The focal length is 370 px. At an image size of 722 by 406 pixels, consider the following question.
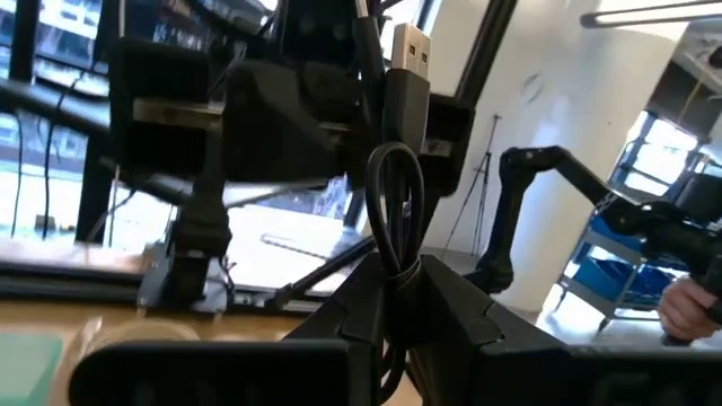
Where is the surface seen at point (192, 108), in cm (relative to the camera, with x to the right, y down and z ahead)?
(-8.2, -4.7, 17.3)

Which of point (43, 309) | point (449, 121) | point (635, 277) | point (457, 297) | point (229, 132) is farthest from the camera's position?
point (635, 277)

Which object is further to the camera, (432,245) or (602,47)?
(432,245)

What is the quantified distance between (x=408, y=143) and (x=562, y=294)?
4363mm

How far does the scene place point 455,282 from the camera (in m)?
0.084

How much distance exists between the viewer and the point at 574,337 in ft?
10.395

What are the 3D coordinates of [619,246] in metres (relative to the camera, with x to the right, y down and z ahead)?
(2.474, 0.385, 3.500)

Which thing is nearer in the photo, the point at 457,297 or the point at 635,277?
the point at 457,297

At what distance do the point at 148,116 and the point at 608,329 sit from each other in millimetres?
4338

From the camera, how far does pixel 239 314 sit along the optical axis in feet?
1.997

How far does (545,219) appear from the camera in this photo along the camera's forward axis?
3.272 m

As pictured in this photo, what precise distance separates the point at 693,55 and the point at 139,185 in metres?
5.531

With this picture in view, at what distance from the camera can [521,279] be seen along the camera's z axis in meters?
3.408

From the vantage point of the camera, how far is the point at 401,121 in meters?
0.097

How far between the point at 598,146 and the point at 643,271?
4.320ft

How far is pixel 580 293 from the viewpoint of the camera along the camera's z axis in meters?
3.685

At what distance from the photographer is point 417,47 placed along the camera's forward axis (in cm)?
10.2

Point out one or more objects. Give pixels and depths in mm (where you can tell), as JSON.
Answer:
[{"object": "black USB cable", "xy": [394, 193]}, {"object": "silver plug", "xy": [408, 51], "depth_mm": 100}]
